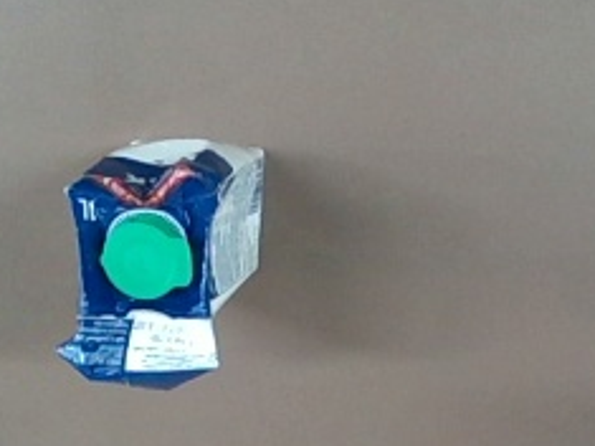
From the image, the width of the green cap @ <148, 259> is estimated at 3.4 cm.
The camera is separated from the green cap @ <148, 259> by 37.0 cm.
